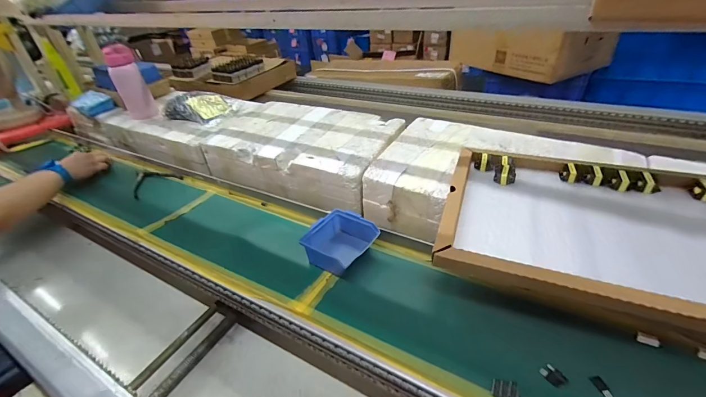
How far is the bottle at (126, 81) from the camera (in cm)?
98.8
